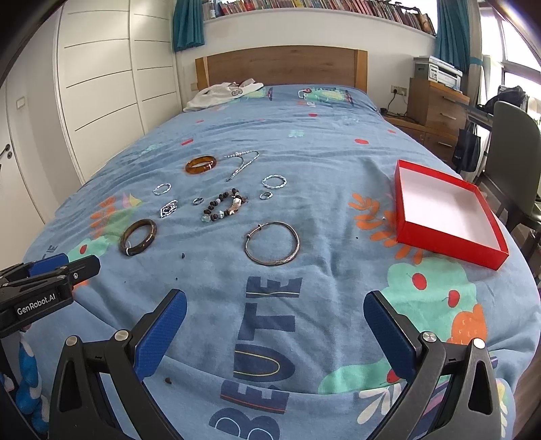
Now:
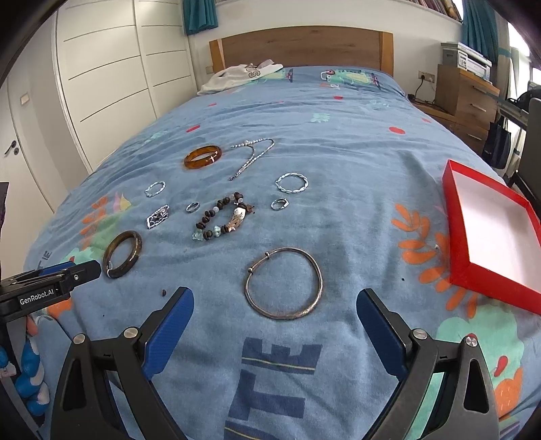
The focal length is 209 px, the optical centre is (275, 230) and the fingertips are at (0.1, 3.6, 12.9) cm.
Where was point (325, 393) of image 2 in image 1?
[309, 310]
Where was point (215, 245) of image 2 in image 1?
[221, 223]
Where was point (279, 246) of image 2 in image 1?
[268, 221]
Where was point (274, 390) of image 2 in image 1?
[271, 312]
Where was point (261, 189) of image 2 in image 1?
[251, 187]
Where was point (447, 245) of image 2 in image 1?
[393, 218]
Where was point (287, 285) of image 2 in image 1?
[275, 244]
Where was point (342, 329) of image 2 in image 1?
[315, 269]
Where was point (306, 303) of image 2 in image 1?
[289, 254]
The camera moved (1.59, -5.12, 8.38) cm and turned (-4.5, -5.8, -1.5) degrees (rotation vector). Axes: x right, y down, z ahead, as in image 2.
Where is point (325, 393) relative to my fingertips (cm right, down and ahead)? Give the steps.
Match in image 1: (309, 310)
Lens distortion: too large to triangulate
Estimated depth ≈ 11.3 cm
Right of the camera ≈ 3.6 cm
Down from the camera ≈ 11.7 cm
Offset = (right, down, depth) - fingertips = (3.6, 11.7, 11.3) - (0.1, 3.6, 12.9) = (3.5, 8.1, -1.6) cm
Is that point where the fingertips would close? no
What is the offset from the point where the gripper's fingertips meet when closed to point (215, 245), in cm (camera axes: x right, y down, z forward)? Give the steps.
Match in image 1: (221, 223)
Lens distortion: small
Without the rotation = (221, 223) rotated by (4.5, 5.8, 1.5) degrees = (243, 206)
Shift in y = 206 - 245 = -39 px
Pixels from centre = 206 - 230 = -24 px
Depth = (focal length × move down - pixels from centre × move ahead) / shift = (209 × (-5.12) - (-24) × 8.38) / (-39) = (-1070.08 - (-201.12)) / (-39) = -868.96 / (-39) = 22.3 cm
Right of the camera = (x - centre x) × depth / focal length = (215 - 275) × 22.3 / 209 = -6.4 cm
Down from the camera = (y - centre y) × depth / focal length = (245 - 230) × 22.3 / 209 = 1.6 cm
Offset = (right, down, depth) - fingertips = (-6.4, 1.6, 22.3) - (0.1, 3.6, 12.9) = (-6.5, -2.0, 9.4) cm
Is that point where the fingertips would close? no
